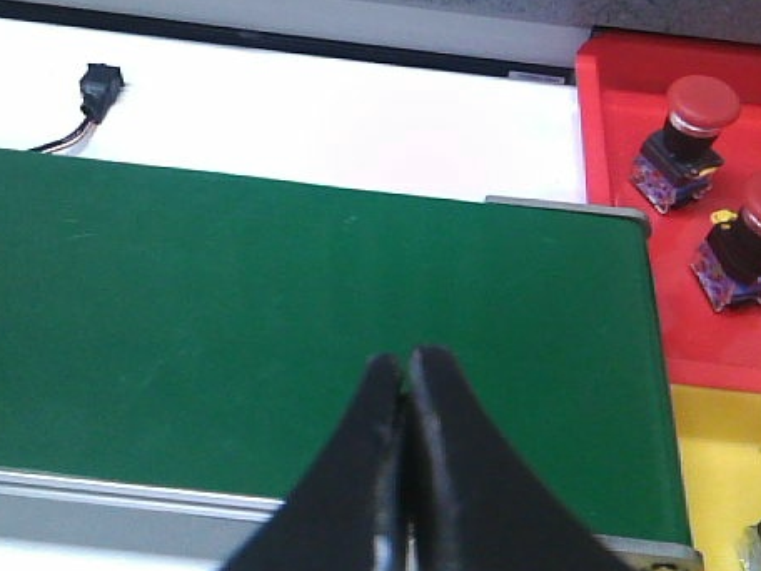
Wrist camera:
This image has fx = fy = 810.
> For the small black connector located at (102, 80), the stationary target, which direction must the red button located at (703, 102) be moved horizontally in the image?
Left.
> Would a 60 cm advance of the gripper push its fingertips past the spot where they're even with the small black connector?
Yes.
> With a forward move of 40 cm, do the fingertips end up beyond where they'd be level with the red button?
Yes.
